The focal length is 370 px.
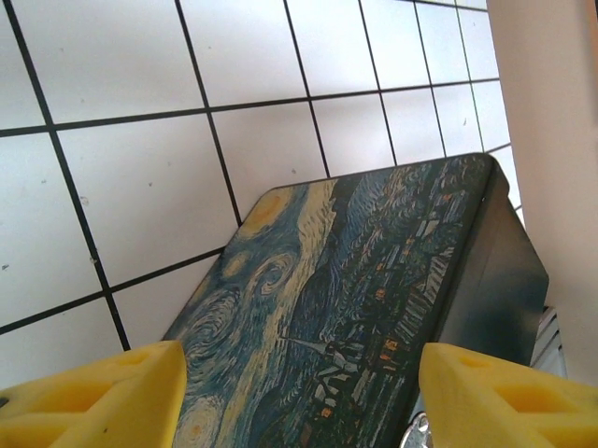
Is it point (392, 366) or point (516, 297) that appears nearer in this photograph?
point (392, 366)

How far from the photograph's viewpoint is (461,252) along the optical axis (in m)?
0.130

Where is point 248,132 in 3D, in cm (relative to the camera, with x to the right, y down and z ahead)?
(-3.8, -7.3, 28.6)

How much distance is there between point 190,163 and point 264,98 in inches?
3.41

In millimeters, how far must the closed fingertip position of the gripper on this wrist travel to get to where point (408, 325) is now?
47

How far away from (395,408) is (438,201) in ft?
0.275

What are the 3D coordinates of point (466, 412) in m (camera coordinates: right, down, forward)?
(0.032, 0.035, 0.070)

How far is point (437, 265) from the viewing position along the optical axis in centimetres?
13.2

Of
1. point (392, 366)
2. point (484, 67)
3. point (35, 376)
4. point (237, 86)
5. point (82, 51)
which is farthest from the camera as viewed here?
point (484, 67)

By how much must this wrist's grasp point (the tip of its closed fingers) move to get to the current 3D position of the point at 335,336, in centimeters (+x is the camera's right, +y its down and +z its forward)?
(1.4, 0.9, 4.9)

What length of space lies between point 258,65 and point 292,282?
0.633 feet

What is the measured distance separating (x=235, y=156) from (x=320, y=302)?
156mm

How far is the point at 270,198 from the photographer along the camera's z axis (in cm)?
27.5

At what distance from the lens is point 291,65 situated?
1.032ft

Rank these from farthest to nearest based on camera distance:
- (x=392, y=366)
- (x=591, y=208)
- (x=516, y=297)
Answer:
1. (x=591, y=208)
2. (x=516, y=297)
3. (x=392, y=366)

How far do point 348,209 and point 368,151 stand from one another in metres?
0.192

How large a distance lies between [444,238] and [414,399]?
59 millimetres

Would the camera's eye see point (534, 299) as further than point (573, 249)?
No

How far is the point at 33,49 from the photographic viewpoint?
20.4 cm

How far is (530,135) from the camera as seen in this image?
23.58 inches

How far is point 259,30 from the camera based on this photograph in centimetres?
29.6

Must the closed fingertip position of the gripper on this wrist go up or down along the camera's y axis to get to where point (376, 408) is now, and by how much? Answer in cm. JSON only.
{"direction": "down", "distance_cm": 2.2}

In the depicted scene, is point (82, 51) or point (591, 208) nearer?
point (82, 51)

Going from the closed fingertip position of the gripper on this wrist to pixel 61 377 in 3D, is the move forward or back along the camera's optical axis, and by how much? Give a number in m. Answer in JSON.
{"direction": "back", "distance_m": 0.023}

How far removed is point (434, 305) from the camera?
4.83 inches

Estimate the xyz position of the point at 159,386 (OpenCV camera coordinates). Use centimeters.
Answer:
(-3.0, 3.5, 7.9)

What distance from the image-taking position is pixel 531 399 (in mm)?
70
